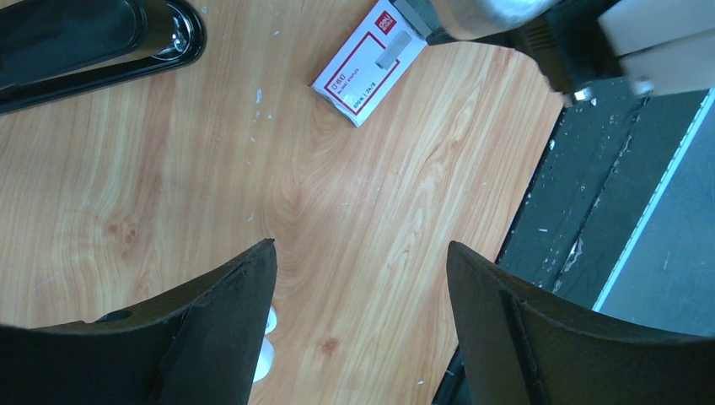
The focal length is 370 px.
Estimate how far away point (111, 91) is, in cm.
20.6
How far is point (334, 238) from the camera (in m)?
0.266
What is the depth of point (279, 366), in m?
0.291
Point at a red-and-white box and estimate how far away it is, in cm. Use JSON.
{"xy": [380, 50], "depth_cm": 22.0}
